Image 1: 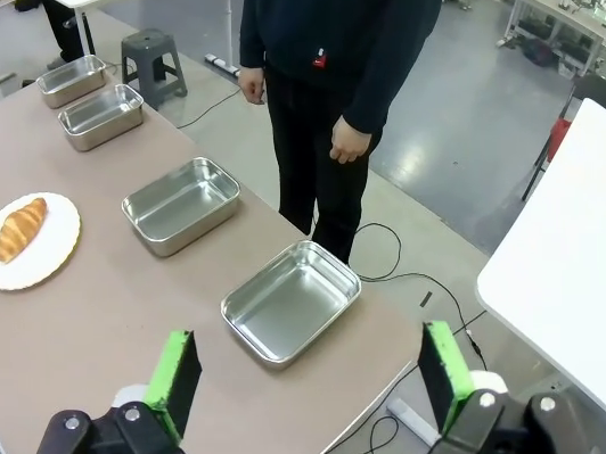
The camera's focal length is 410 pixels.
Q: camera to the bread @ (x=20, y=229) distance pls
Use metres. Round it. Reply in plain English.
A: The depth is 0.61 m.
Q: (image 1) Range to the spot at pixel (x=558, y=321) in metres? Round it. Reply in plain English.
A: That's 0.63 m.
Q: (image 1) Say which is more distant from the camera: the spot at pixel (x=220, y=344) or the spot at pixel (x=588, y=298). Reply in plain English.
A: The spot at pixel (x=588, y=298) lies farther out.
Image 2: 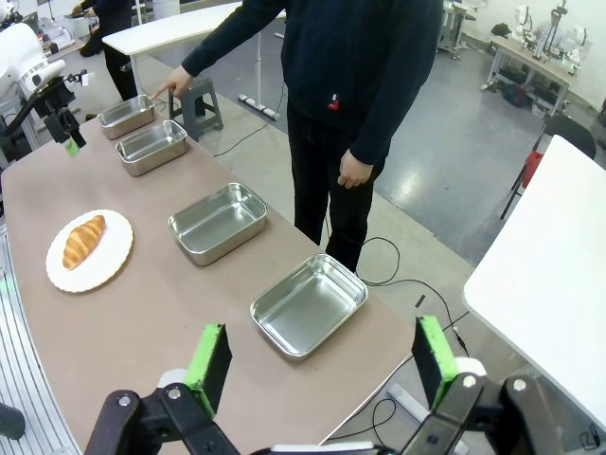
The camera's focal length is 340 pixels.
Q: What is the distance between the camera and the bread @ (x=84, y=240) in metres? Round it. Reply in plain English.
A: Approximately 0.63 m.
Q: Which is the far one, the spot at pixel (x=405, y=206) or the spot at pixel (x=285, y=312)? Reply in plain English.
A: The spot at pixel (x=405, y=206) lies farther out.
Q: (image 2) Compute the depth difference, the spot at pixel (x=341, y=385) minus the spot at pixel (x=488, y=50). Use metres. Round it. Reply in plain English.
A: About -3.62 m.
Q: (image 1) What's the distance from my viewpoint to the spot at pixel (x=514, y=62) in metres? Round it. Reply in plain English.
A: Roughly 3.25 m.
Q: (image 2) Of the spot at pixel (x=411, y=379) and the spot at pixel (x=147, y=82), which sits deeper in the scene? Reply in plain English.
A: The spot at pixel (x=147, y=82).
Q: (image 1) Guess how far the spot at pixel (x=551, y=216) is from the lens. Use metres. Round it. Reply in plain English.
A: Somewhere near 0.80 m.
